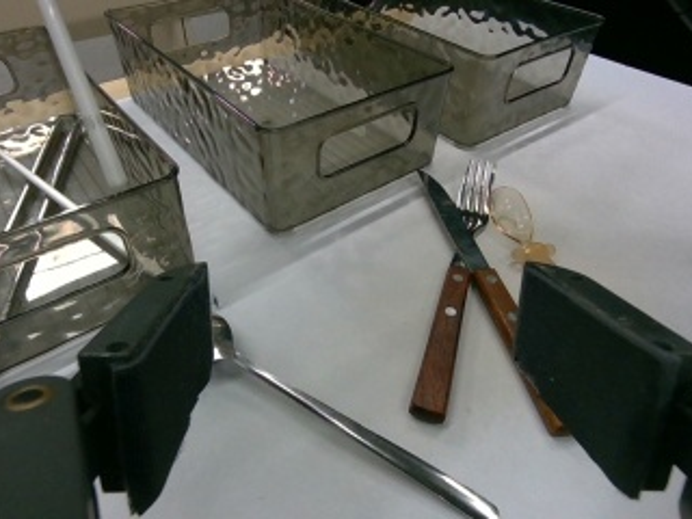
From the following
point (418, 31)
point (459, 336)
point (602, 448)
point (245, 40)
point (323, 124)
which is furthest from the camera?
point (245, 40)

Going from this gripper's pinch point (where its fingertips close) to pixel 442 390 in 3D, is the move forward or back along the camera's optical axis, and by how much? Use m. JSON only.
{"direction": "forward", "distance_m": 0.103}

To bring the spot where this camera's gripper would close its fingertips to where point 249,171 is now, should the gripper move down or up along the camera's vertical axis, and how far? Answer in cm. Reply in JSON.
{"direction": "up", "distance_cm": 6.1}

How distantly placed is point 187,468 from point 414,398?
0.337 ft

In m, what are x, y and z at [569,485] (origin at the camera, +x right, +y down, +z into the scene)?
(0.093, 0.094, 0.198)

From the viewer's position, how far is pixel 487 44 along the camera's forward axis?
0.50 metres

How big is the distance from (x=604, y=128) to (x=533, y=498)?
349mm

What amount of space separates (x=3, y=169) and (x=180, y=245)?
20.8 cm

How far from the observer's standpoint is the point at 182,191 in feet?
1.10

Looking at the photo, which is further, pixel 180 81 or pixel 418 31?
pixel 418 31

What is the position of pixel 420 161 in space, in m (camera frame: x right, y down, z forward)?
(0.056, -0.074, 0.357)

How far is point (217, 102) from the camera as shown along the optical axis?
0.28 m

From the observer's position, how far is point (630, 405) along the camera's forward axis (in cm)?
7.2

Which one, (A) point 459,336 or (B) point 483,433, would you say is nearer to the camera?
(B) point 483,433

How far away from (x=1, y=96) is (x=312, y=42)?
266 mm

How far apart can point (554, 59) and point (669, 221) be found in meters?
0.16

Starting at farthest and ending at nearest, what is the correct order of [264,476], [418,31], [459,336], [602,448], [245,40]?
[245,40] → [418,31] → [459,336] → [264,476] → [602,448]

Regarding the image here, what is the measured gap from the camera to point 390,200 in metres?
0.34

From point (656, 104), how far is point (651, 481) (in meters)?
0.50

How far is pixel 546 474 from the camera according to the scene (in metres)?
0.20

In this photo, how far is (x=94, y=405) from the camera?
0.208ft

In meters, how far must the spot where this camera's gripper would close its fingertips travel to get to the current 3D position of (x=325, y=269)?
0.17

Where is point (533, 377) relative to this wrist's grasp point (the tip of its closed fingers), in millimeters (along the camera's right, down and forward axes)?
(33, 17, -17)

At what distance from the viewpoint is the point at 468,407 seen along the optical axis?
22.2 centimetres

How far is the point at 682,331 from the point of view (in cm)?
26.0

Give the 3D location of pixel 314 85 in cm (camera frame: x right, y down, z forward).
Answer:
(-3.1, -17.0, 45.6)

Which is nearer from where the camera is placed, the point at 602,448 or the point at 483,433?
the point at 602,448
